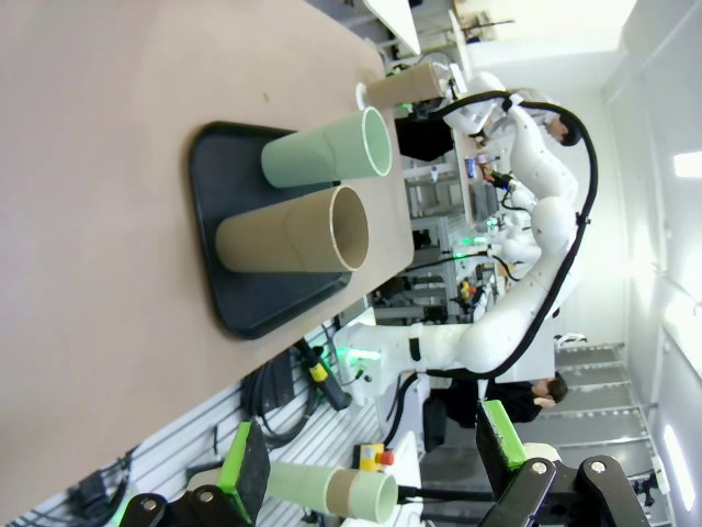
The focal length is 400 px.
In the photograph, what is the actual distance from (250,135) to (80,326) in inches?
12.87

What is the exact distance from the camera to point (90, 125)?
29.2 cm

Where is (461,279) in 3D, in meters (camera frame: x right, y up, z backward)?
(0.625, -0.051, -2.220)

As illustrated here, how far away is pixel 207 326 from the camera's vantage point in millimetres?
419

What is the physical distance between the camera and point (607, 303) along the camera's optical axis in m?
4.323

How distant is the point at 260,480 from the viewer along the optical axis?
0.365 ft

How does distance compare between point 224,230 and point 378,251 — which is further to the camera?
point 378,251

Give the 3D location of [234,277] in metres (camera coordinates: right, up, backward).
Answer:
(-0.140, -0.008, -0.463)

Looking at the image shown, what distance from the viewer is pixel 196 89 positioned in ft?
1.357

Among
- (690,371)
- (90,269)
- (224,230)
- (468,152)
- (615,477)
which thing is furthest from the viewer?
(690,371)

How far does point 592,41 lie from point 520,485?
4.447 m

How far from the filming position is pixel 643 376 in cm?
343.8

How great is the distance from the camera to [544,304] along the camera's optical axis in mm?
829

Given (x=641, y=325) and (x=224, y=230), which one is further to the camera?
(x=641, y=325)

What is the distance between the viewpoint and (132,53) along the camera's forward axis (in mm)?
327

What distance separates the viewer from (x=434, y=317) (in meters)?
2.542

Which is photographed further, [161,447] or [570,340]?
[570,340]

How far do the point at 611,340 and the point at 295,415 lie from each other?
5.060 m

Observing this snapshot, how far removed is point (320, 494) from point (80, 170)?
566 mm

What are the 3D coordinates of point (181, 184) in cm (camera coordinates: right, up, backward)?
(-18.2, 9.1, -39.5)

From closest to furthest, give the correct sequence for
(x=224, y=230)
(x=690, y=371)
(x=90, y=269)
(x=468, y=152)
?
(x=90, y=269)
(x=224, y=230)
(x=468, y=152)
(x=690, y=371)

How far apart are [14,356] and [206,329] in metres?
0.218

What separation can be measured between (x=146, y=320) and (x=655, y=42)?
409.8 centimetres
